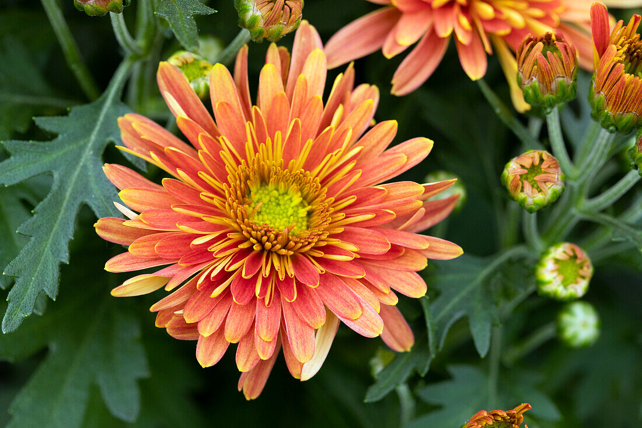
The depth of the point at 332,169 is 17.0 centimetres.
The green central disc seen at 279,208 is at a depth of 18.1 centimetres.
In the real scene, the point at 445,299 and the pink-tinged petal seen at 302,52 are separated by 5.9 centimetres, point to point.
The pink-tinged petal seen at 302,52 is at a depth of 17.4 centimetres.
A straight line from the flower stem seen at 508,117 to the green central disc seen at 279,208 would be 5.2 centimetres long.
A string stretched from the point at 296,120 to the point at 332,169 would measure 1.3 centimetres.
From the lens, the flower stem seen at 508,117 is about 18.7 centimetres away.
